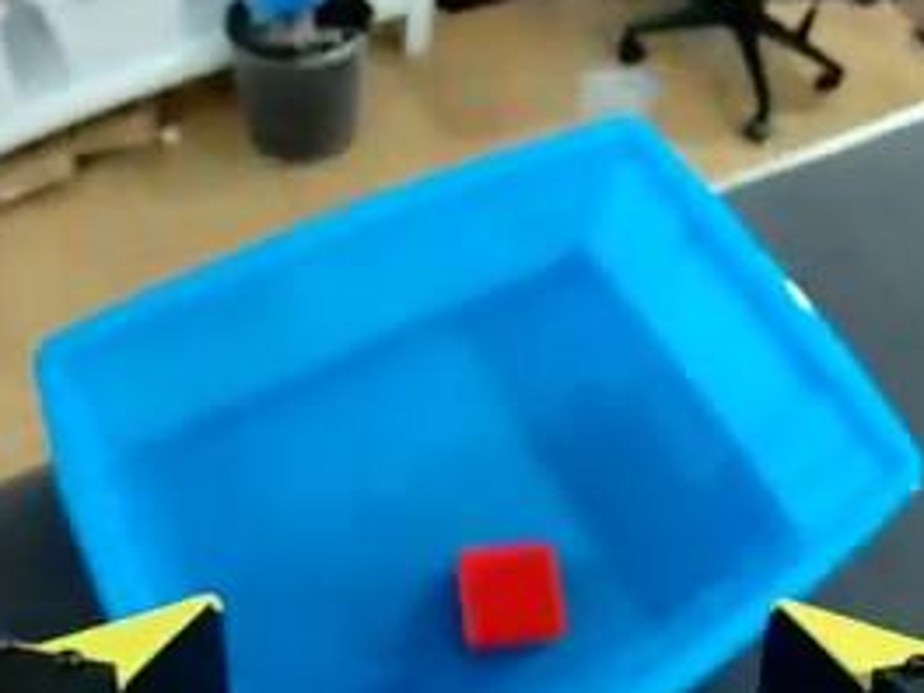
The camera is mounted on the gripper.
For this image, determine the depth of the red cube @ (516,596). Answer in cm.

21.3

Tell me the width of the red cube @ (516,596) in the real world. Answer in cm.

3.3

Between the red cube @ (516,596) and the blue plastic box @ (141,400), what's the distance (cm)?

13.6

